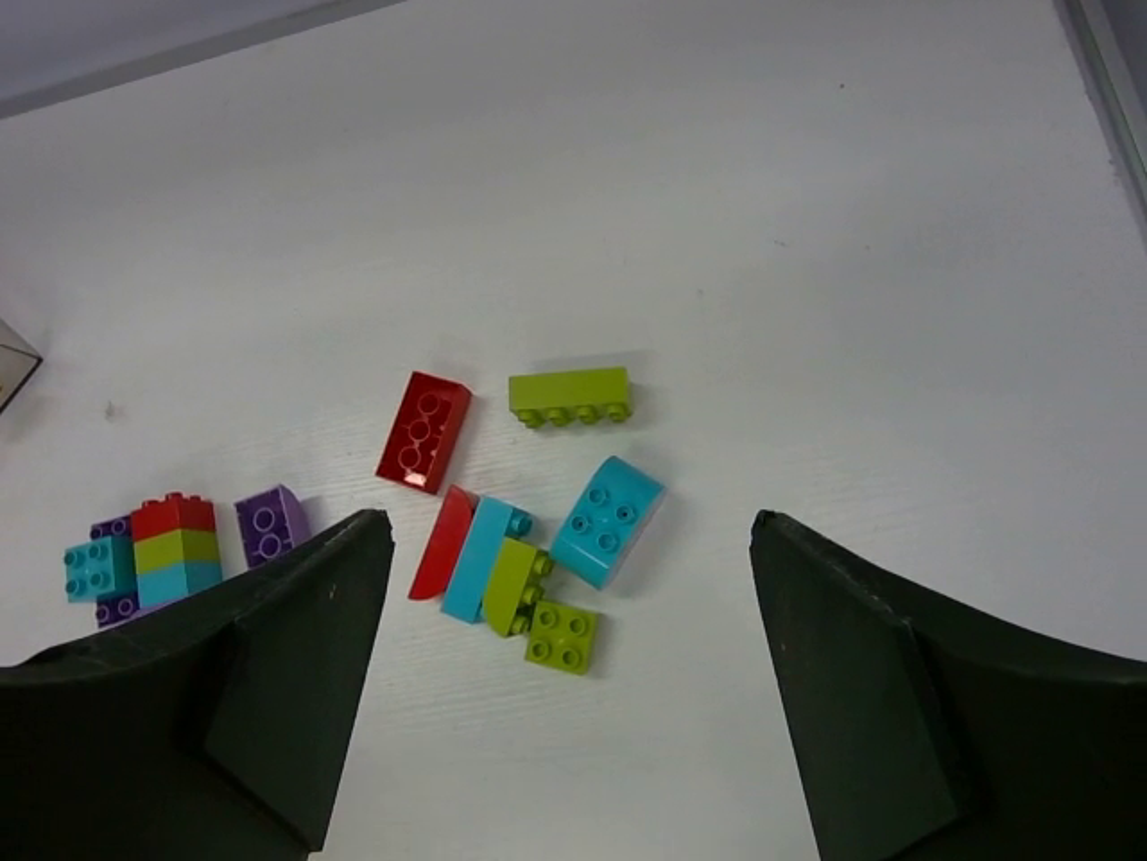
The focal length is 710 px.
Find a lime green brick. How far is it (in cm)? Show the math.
Position in the image: (586, 395)
Edges: (509, 403), (629, 393)
Size in pixels = √((629 - 509)² + (403 - 393)²) = 120 px
True size ≈ 6.4 cm
Distance = focal length · true size / size in pixels = 710 · 6.4 / 120 = 37.9 cm
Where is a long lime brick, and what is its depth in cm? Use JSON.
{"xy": [181, 546], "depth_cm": 39.5}
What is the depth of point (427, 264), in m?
0.438
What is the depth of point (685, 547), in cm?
37.2
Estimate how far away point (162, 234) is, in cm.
48.6
